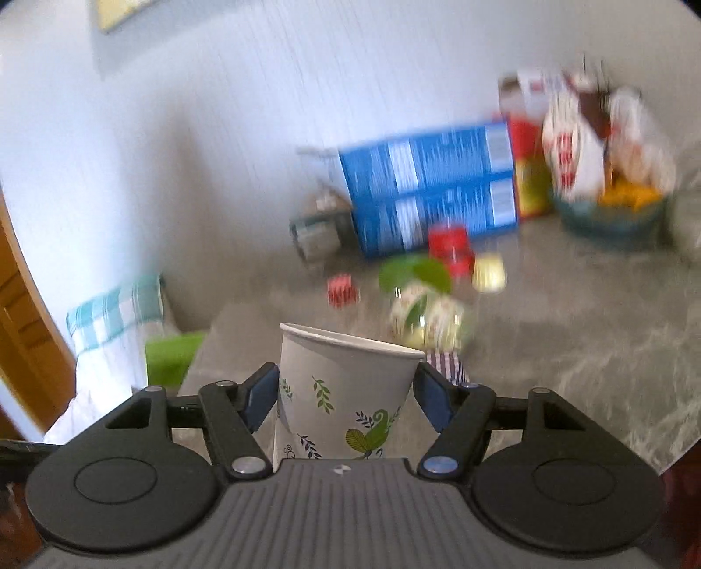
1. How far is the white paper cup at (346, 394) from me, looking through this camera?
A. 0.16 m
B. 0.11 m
B. 0.11 m
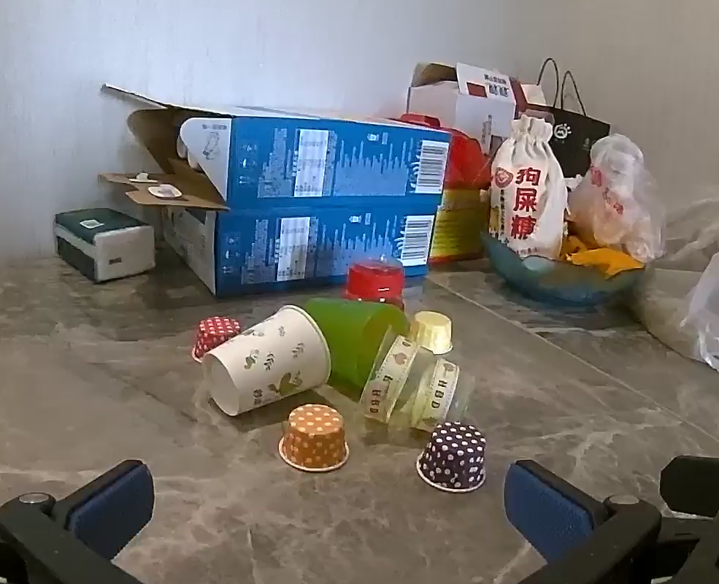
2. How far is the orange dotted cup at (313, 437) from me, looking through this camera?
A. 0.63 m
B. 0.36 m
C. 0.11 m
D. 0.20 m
B. 0.36 m
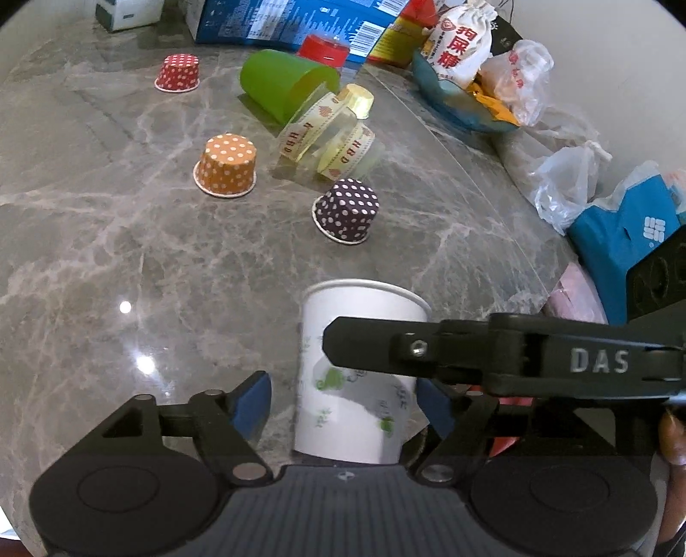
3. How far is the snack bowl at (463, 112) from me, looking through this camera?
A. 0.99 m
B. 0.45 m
B. 0.45 m
